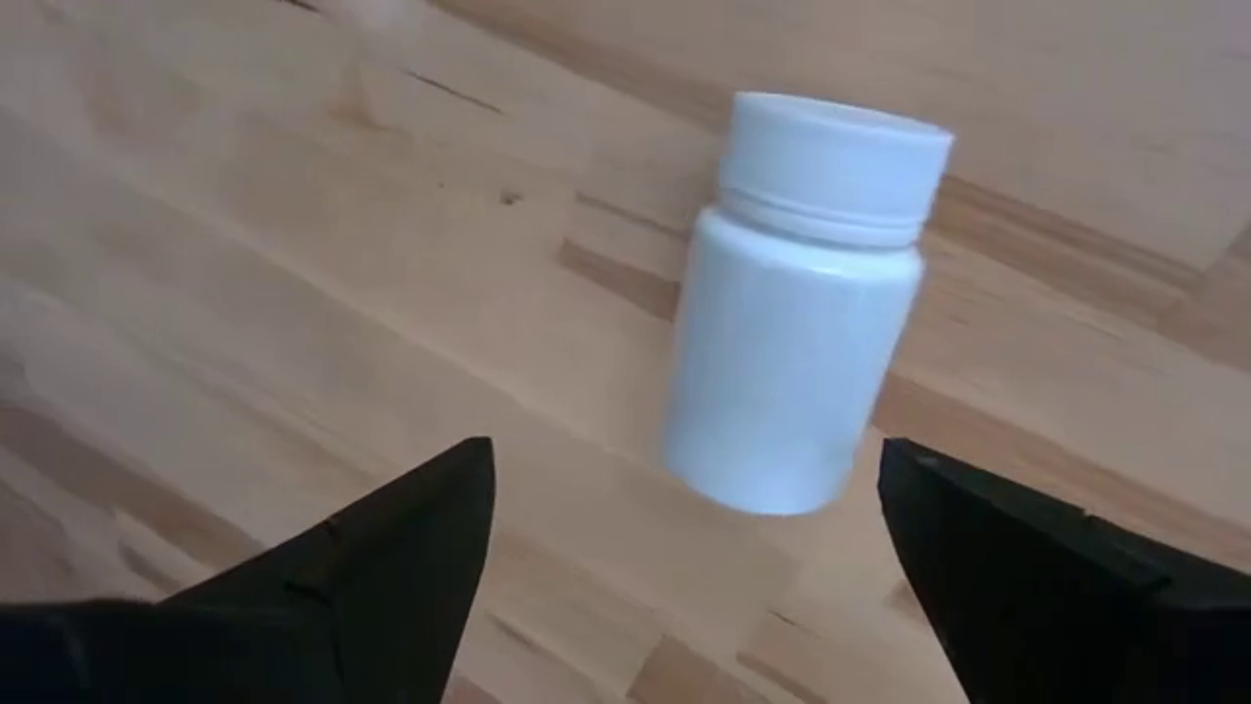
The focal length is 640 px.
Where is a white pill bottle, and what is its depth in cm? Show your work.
Position in the image: (802, 311)
Edges: (683, 283), (902, 331)
Span in the image = √((902 - 683)² + (331 - 283)²) = 224 px
Actual span ≈ 3.8 cm
Distance from the camera = focal length · actual span / span in the image = 640 · 3.8 / 224 = 10.9 cm
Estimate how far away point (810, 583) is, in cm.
16.6
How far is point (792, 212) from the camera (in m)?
0.096
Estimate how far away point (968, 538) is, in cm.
8.3
